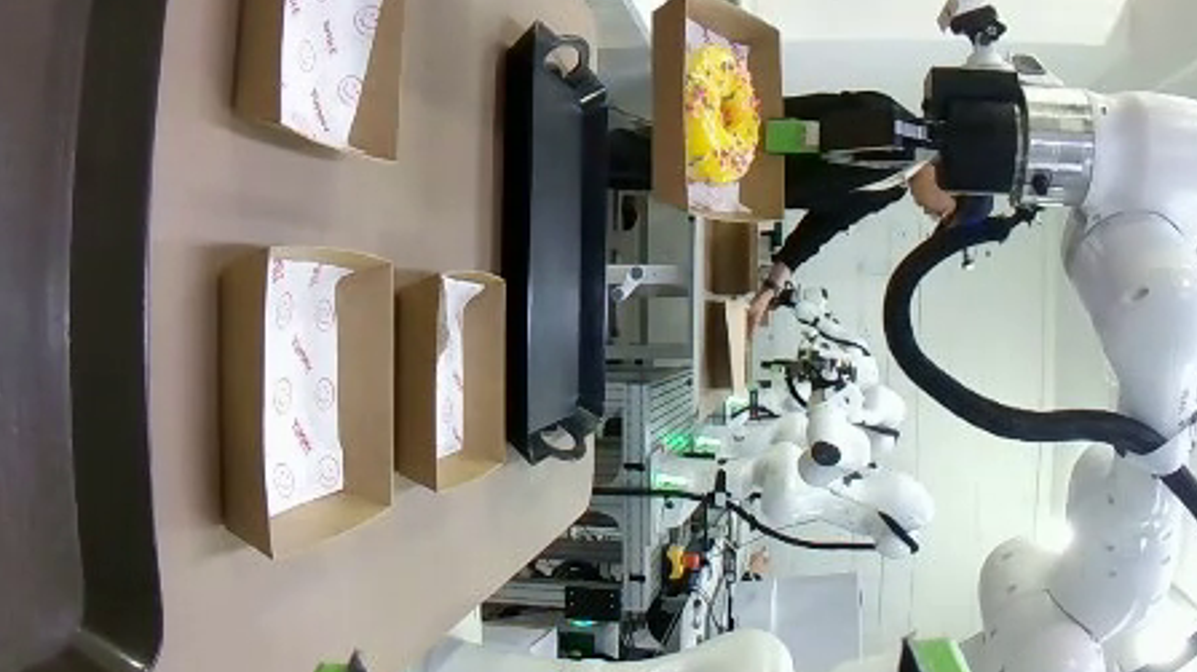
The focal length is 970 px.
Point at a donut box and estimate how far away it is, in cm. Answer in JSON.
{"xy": [306, 311], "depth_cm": 49.3}
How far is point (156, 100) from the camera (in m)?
0.32
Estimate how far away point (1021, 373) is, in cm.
458.6
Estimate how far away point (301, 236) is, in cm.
51.1
